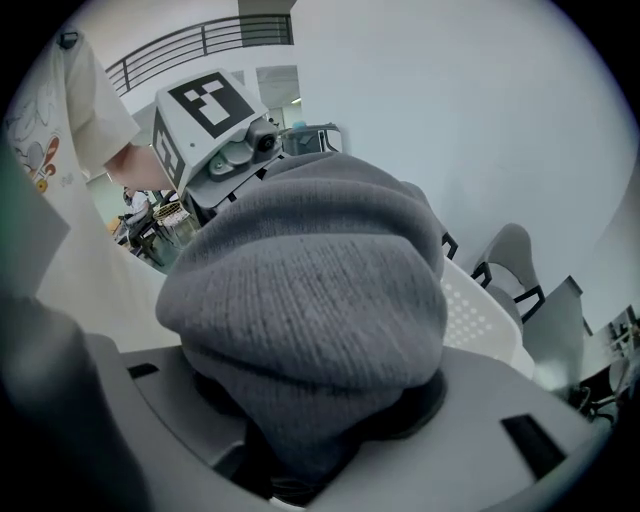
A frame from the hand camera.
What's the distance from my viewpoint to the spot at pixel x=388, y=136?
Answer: approximately 1.15m
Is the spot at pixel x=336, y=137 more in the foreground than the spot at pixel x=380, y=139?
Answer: no
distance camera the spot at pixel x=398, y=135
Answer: approximately 1.05m
